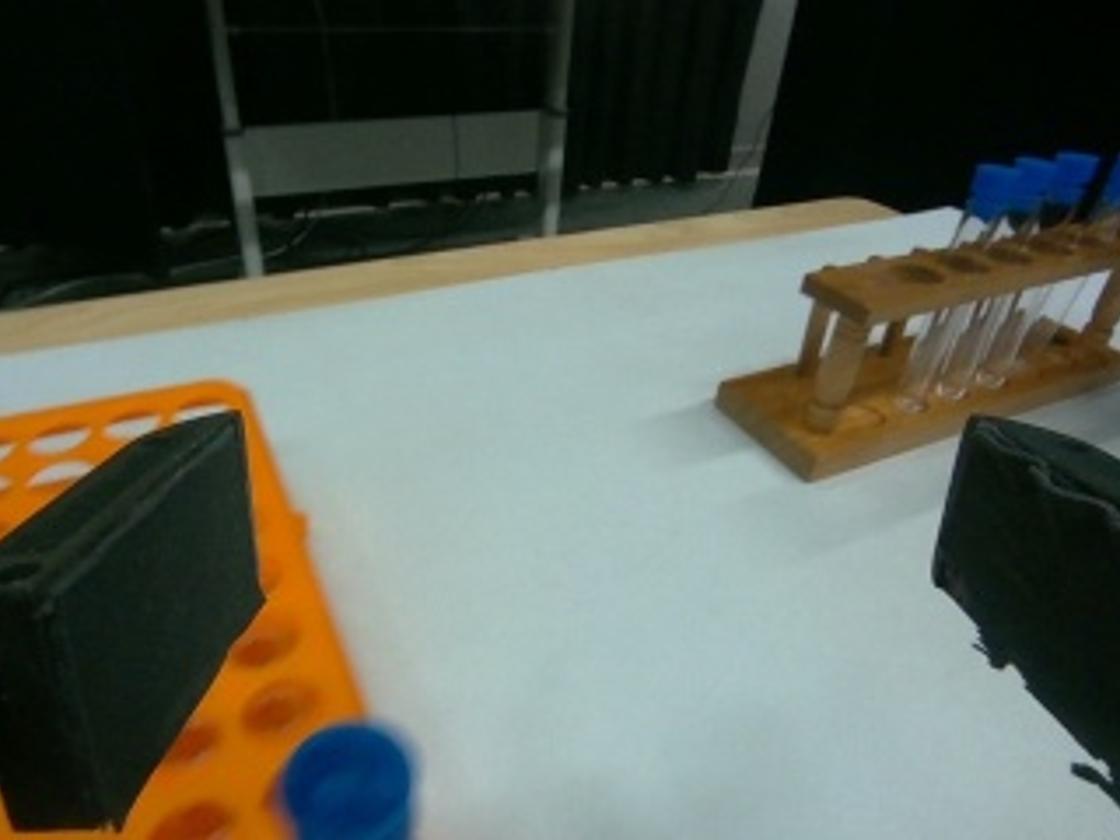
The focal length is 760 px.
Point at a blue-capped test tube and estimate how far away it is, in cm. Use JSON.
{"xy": [981, 225], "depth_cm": 32.6}
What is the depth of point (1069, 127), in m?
1.002
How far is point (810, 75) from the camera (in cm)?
140.7
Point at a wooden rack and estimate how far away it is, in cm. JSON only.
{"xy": [817, 411], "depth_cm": 33.5}
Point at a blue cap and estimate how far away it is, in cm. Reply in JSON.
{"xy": [348, 775], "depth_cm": 9.4}
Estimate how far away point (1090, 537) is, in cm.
7.0
